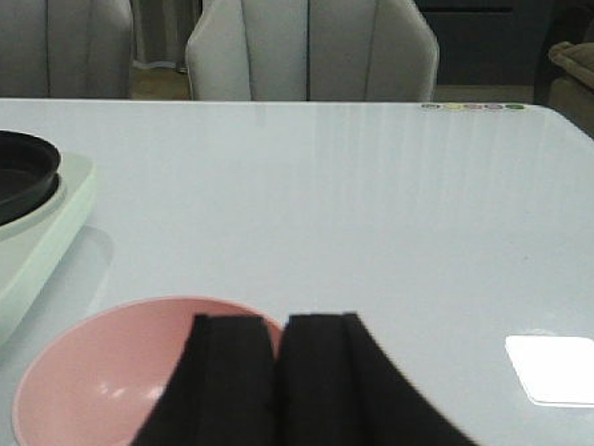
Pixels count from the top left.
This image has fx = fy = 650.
Query: depth from camera for the point at [501, 354]
Result: 429 mm
Query: Is the point at [279, 97] at less than 2000 mm from the camera? Answer yes or no.
Result: yes
Query: I need to know which is nearer the camera, the point at [500, 117] or the point at [107, 429].
Result: the point at [107, 429]
Query: What distance separates the point at [388, 211] from the camera?
Result: 612 mm
Query: is the point at [454, 352] nearer to camera compared to the point at [84, 27]
Answer yes or no.
Result: yes
Query: I need the actual distance from the point at [107, 429] to the point at [454, 352], not the on-screen one.
Result: 219 mm
Query: How long would a straight line from the point at [388, 211] to the point at [279, 97] be?
Result: 769 mm
